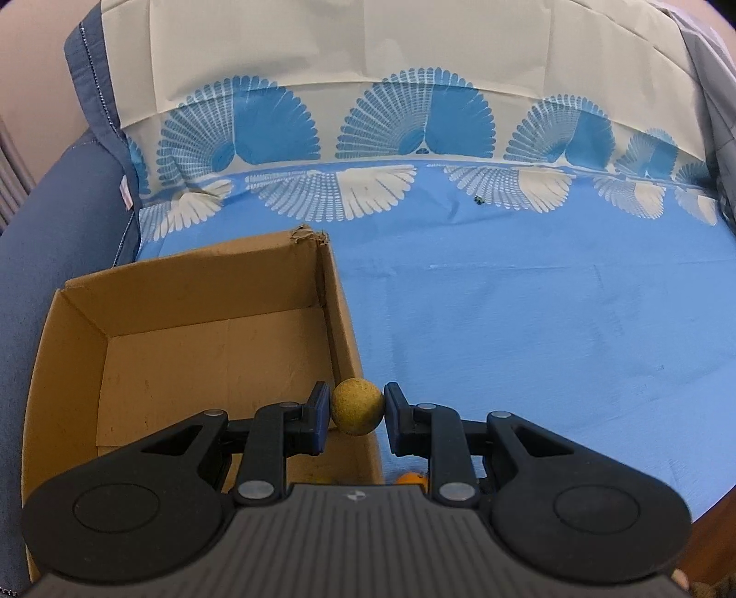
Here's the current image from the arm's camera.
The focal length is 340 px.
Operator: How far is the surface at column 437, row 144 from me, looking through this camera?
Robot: It's roughly 51.1 centimeters from the lens.
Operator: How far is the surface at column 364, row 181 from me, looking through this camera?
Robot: It's roughly 48.6 centimeters from the lens.
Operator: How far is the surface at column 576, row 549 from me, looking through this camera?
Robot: It's roughly 3.7 centimeters from the lens.
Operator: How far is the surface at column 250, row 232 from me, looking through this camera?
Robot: It's roughly 45.7 centimeters from the lens.
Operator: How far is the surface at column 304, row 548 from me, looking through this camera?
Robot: It's roughly 4.5 centimeters from the lens.
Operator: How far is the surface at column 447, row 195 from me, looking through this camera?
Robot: It's roughly 47.8 centimeters from the lens.
